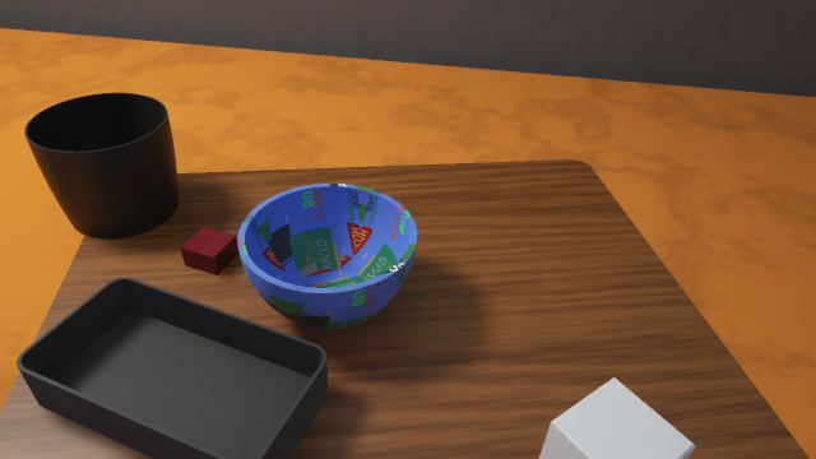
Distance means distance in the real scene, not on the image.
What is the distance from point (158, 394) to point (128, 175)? ~18.0 cm
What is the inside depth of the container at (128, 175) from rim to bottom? ~8.4 cm
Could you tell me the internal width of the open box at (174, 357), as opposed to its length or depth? ~8.2 cm
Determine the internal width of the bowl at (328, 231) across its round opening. ~11.3 cm
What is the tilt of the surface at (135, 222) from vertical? ~9 deg
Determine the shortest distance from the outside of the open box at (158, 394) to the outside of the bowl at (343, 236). ~1.4 cm
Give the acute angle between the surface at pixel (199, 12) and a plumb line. ~0 deg
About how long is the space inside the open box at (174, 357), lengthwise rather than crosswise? ~16.2 cm
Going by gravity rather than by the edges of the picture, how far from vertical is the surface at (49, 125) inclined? ~1 deg
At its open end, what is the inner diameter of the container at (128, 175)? ~10.0 cm
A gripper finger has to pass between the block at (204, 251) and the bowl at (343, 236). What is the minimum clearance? ~4.0 cm
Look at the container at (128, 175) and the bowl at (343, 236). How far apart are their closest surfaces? ~10.8 cm
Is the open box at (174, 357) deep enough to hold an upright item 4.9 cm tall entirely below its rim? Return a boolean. false
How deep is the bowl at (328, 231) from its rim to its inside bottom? ~6.1 cm
